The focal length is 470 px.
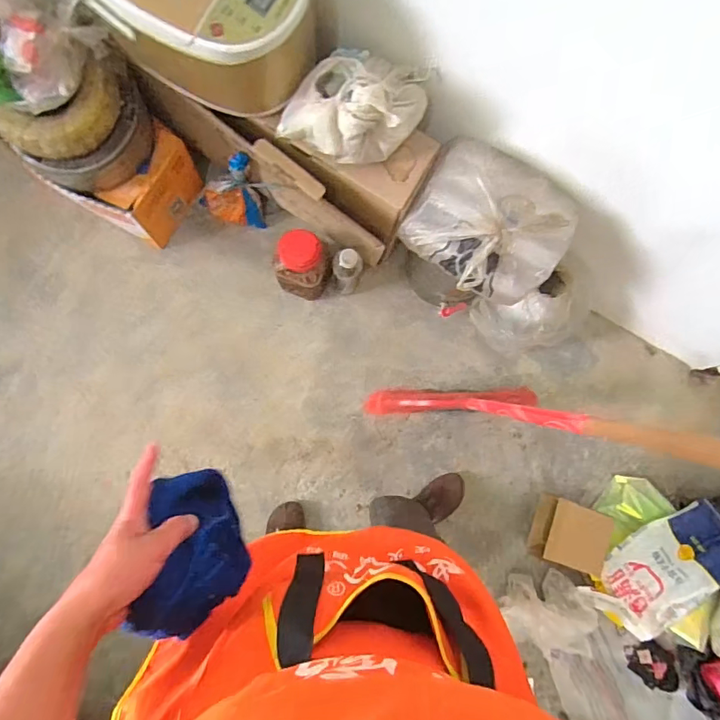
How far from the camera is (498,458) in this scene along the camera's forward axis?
120.8 cm

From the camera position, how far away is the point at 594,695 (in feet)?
3.65

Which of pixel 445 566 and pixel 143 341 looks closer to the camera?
pixel 445 566

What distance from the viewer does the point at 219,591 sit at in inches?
16.09

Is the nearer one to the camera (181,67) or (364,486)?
(181,67)

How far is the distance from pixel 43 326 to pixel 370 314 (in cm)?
79.2

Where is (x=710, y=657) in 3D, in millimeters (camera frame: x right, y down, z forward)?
(851, 720, 1139)

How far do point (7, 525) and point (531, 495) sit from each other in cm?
124.8

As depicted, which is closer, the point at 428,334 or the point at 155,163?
the point at 155,163

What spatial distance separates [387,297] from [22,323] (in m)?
0.89

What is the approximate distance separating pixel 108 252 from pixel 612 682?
1615mm

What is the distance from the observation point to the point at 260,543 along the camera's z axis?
2.198 ft

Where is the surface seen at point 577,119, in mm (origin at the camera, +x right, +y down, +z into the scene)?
(661, -732, 1430)

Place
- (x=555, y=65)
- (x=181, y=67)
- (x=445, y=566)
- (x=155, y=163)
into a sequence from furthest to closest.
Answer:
(x=555, y=65)
(x=155, y=163)
(x=181, y=67)
(x=445, y=566)

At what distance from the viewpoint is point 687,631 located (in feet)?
3.71

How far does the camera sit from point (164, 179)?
106.9 centimetres

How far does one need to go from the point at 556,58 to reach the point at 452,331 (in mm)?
907

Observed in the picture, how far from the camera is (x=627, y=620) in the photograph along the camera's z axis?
113.5cm

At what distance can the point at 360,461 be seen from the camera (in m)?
1.18

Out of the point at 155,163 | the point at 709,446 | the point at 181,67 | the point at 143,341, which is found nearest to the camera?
the point at 709,446

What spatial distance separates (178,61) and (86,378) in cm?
73.0

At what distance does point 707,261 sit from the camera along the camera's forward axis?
1215 millimetres

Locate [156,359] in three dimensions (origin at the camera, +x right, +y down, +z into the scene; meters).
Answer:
(-0.497, -0.001, 1.147)
